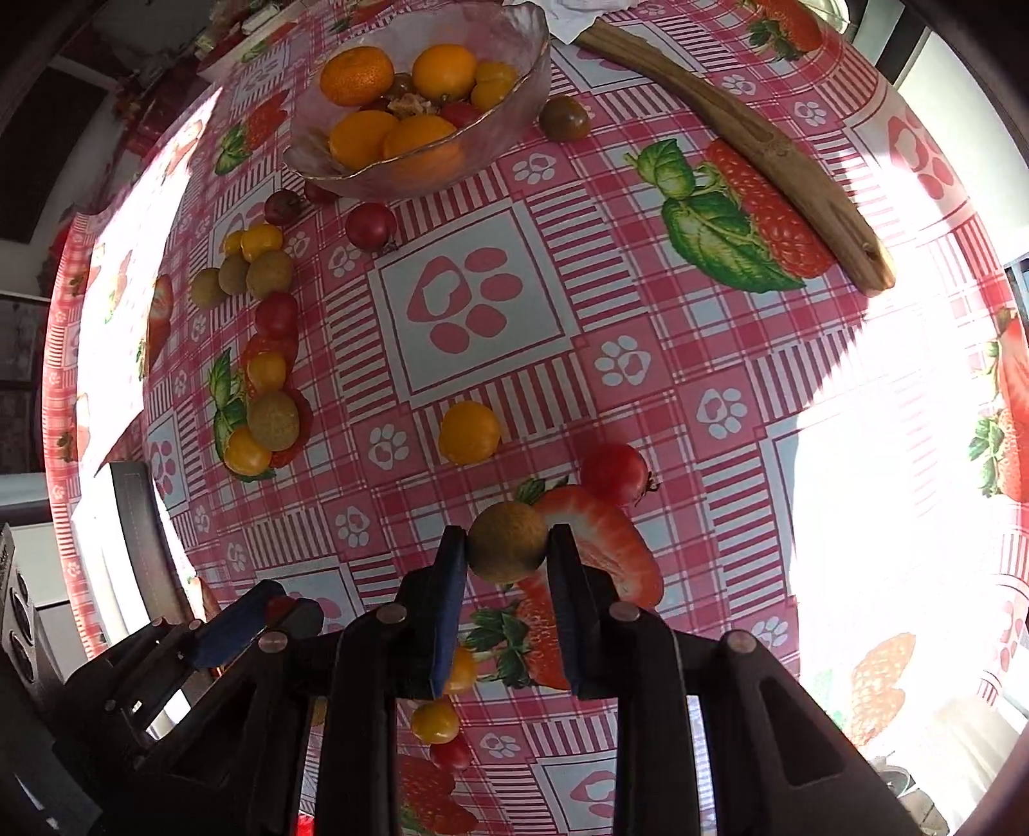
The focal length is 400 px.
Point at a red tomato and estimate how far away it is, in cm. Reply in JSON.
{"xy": [613, 474], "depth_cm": 12.8}
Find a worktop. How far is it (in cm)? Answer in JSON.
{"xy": [643, 308], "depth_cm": 13.3}
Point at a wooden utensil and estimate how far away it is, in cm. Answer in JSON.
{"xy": [775, 157], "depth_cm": 10.7}
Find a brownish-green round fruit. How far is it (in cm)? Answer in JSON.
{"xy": [507, 542], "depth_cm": 11.1}
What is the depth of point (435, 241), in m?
0.155
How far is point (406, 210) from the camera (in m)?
0.159
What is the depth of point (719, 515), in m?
0.128
